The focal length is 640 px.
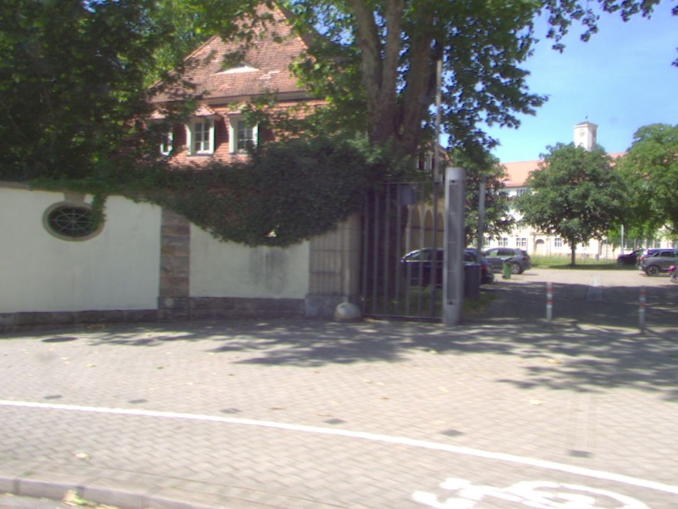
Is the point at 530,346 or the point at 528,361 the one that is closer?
the point at 528,361

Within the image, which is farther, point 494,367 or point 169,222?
point 169,222

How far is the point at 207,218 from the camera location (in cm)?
1366

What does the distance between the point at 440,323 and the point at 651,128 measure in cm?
5163

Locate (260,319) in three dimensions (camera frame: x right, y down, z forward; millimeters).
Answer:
(-1662, 1335, 13564)

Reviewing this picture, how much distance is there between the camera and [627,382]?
285 inches

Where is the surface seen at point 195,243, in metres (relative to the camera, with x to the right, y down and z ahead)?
(-3.05, -0.22, 13.68)

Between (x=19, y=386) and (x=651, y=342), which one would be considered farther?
(x=651, y=342)

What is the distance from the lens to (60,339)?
11294 millimetres

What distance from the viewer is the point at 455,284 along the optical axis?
40.9 feet

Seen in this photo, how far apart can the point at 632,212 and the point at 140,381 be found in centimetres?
4949

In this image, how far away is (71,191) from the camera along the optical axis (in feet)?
42.1

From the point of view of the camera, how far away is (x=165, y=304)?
13467mm

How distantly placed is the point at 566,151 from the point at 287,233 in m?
42.6

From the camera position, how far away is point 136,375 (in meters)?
7.72

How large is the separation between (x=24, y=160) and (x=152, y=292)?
3.84m

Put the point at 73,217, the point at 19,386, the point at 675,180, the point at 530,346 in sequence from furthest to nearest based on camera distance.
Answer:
1. the point at 675,180
2. the point at 73,217
3. the point at 530,346
4. the point at 19,386

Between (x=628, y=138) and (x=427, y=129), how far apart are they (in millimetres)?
46041

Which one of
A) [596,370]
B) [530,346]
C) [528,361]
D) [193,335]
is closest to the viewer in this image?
[596,370]

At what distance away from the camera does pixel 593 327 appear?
1241 cm

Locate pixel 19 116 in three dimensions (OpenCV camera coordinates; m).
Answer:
(-6.97, -2.89, 14.23)

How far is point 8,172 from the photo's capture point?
13.4 m

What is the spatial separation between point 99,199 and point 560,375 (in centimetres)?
966
